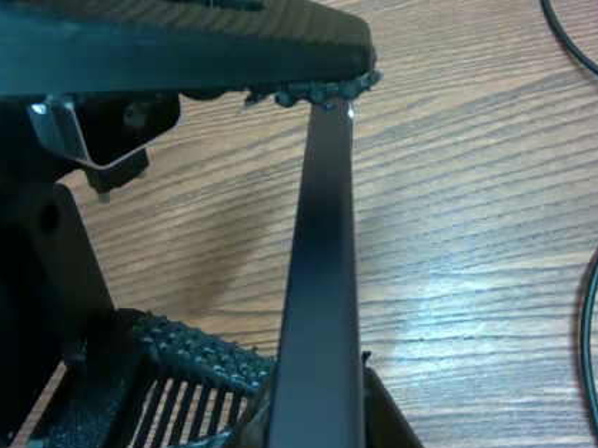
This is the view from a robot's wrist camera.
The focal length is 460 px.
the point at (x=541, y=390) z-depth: 22 centimeters
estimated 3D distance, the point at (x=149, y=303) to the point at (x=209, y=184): 8 centimeters
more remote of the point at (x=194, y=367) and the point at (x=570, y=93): the point at (x=570, y=93)
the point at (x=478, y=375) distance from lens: 23 centimeters
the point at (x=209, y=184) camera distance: 31 centimeters
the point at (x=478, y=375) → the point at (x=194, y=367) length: 16 centimeters
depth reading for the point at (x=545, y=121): 27 centimeters
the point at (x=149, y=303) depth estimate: 29 centimeters
